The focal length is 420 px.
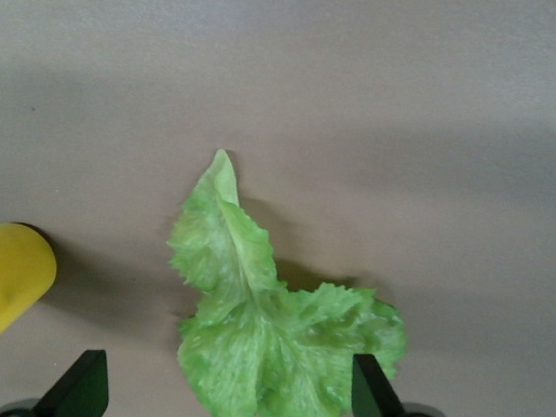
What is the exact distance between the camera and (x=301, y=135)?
0.208 meters

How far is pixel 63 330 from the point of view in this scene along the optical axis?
25.4 centimetres

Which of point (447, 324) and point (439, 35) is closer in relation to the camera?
point (439, 35)

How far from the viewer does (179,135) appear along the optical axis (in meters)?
0.212

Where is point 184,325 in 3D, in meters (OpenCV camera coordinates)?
(-0.054, 0.067, 0.237)

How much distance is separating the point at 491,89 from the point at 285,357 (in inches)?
6.75

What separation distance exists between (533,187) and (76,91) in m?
0.234

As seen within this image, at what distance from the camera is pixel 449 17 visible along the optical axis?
0.189 meters

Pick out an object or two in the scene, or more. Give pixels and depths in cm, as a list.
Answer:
- leaf (269, 327): 22.7 cm

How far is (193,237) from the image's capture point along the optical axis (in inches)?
8.56

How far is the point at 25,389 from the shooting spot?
0.888 feet

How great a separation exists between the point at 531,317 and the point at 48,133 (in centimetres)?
27.8

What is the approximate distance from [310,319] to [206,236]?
6.7 centimetres

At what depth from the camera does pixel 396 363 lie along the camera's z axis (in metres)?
0.243

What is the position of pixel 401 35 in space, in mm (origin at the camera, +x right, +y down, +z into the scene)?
(56, -79, 192)

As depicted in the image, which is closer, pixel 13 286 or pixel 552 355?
pixel 13 286

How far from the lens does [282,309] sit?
206mm
